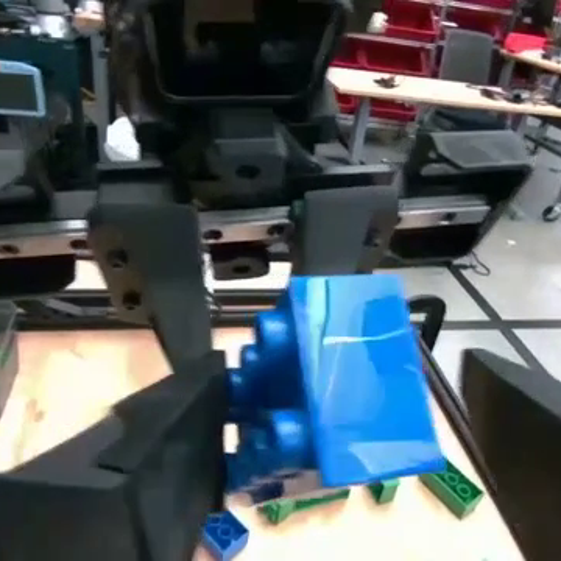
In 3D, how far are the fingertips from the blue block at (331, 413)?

Approximately 1.3 inches.

